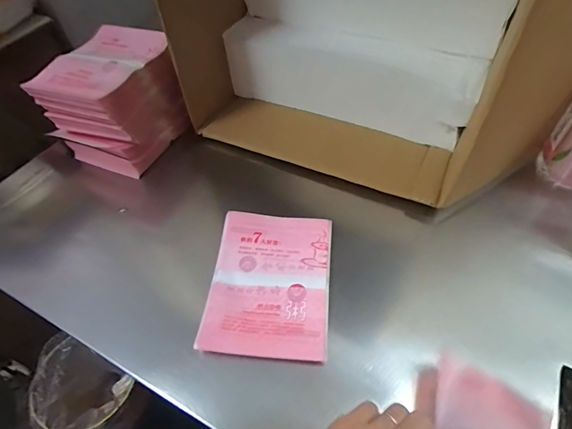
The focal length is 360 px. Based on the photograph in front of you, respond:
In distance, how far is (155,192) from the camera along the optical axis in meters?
0.600

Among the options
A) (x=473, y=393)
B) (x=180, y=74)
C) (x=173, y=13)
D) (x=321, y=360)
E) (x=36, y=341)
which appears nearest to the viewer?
(x=473, y=393)

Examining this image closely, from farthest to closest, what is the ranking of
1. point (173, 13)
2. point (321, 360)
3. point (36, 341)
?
point (36, 341), point (173, 13), point (321, 360)

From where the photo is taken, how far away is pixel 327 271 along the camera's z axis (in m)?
0.396

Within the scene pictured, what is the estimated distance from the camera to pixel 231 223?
42.9cm

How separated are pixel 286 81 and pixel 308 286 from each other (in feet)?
1.127

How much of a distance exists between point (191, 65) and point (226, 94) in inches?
2.90

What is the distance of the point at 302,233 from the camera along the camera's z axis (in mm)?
424

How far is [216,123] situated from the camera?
1.843ft

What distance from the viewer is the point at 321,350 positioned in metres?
0.345

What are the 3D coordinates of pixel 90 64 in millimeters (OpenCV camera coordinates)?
(-250, -191, 465)

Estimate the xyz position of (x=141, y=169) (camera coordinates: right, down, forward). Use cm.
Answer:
(-20.2, -6.3, 50.9)

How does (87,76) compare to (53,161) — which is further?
(53,161)

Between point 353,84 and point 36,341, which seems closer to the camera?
point 353,84

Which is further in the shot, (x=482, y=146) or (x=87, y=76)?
(x=87, y=76)

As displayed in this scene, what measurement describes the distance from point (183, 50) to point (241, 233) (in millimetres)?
276

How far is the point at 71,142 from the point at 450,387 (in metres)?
0.550

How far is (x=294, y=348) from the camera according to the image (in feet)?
1.136

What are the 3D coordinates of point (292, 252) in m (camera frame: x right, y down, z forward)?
(0.008, 0.043, 0.416)

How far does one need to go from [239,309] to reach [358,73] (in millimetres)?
386

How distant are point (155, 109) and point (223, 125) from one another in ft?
0.343

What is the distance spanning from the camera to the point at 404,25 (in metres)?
0.490

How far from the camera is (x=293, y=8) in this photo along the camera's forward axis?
521mm
